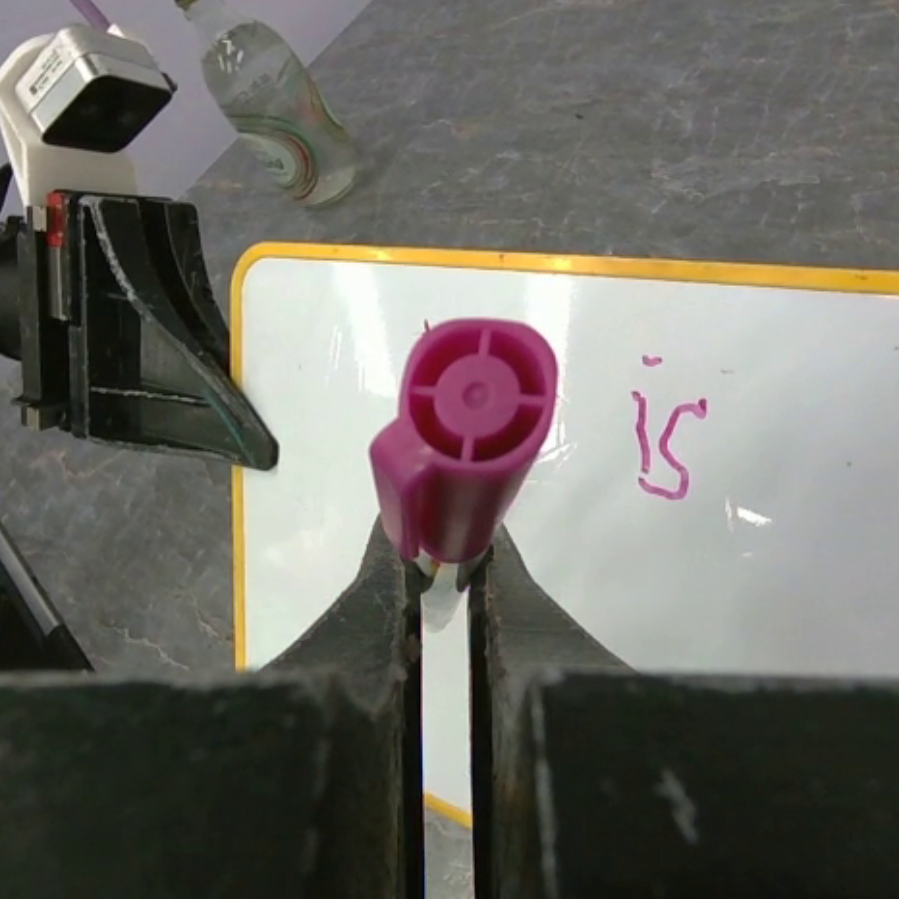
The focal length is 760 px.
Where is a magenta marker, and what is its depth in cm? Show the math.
Position in the image: (465, 438)
Endpoints: (400, 413), (529, 469)
Apparent size = sqrt((529 - 400)^2 + (469 - 413)^2) = 141 px
True size ≈ 1.2 cm
Depth = focal length * true size / apparent size = 760 * 1.2 / 141 = 6.5 cm
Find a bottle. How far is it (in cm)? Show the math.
Position in the image: (259, 81)
Endpoints: (225, 116), (299, 60)
Apparent size = sqrt((299 - 225)^2 + (116 - 60)^2) = 93 px
True size ≈ 6.5 cm
Depth = focal length * true size / apparent size = 760 * 6.5 / 93 = 53.1 cm
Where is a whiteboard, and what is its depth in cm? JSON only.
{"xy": [791, 477], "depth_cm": 20.4}
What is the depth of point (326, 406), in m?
0.295
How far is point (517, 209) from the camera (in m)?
0.491
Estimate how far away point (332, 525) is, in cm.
30.0
